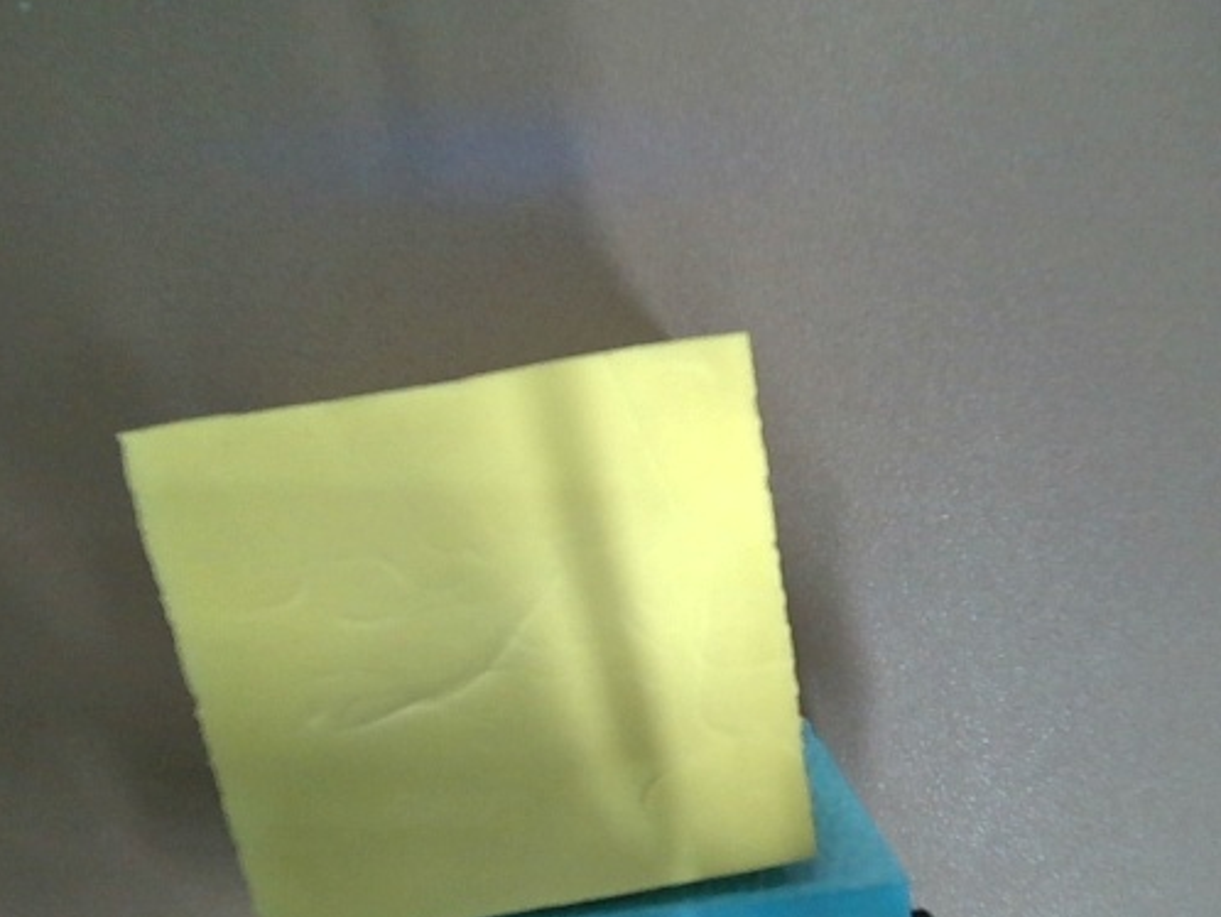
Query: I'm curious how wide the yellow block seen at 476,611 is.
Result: 63 mm
